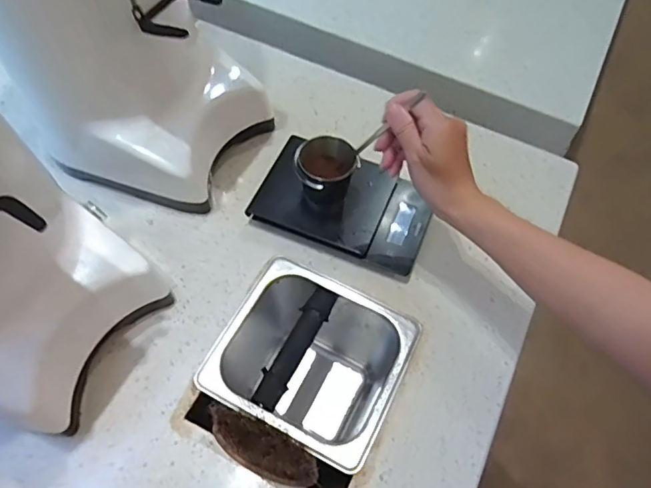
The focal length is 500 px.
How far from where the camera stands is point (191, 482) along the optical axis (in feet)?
1.426

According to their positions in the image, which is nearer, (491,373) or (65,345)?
(65,345)

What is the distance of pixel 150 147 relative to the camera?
0.518 m

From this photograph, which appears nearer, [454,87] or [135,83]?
[135,83]

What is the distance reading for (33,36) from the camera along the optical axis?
17.57 inches

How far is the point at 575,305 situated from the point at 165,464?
36.4 cm

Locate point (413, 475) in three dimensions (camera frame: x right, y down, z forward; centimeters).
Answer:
(7.7, 20.4, 44.3)

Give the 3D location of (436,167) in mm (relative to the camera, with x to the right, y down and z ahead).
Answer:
(92, -64, 419)

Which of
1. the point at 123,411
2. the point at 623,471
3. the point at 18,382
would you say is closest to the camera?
the point at 18,382

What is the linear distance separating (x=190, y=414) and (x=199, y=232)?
7.59 inches

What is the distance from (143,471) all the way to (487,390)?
0.322m

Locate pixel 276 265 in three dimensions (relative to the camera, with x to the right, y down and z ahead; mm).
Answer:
(-52, 22, 535)

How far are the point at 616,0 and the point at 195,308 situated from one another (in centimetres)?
75.0

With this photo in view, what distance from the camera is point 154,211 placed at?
1.863ft

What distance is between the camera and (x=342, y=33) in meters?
0.721

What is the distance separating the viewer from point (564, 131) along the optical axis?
0.657 meters

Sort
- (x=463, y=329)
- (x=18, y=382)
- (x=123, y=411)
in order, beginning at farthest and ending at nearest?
(x=463, y=329), (x=123, y=411), (x=18, y=382)

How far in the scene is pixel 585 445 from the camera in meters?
1.190

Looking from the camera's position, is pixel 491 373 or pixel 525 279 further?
pixel 491 373

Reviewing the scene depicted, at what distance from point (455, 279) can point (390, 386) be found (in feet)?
0.453

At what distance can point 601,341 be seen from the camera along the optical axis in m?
0.369

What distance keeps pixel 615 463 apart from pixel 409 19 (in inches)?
42.32

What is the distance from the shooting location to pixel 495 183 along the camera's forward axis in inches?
24.10
